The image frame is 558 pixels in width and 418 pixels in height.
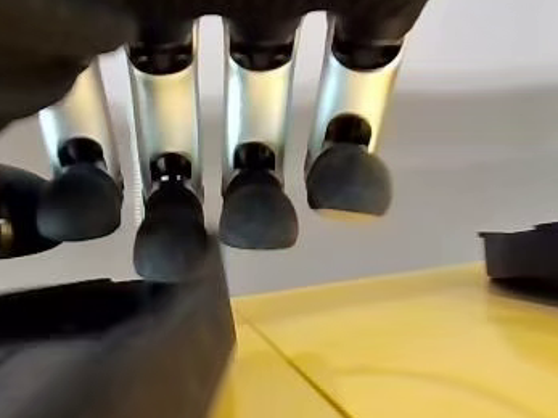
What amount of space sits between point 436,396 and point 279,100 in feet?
0.372

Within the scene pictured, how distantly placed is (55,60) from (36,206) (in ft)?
0.232

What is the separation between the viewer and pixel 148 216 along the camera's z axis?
0.424 feet

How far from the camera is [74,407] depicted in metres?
0.107

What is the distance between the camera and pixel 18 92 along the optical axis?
0.243ft

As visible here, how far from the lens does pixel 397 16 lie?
9.7 cm

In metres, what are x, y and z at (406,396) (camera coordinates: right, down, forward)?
(0.044, 0.065, 0.176)

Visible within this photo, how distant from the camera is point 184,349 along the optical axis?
15.3 cm

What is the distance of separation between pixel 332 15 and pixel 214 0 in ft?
0.086

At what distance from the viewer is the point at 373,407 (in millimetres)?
171

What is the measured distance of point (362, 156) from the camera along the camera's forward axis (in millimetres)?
131

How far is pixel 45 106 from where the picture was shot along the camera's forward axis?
0.270 feet

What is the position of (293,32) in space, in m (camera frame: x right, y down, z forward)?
(0.003, -0.038, 0.117)

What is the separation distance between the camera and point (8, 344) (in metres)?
0.147

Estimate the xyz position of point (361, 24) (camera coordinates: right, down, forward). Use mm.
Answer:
(15, -33, 99)
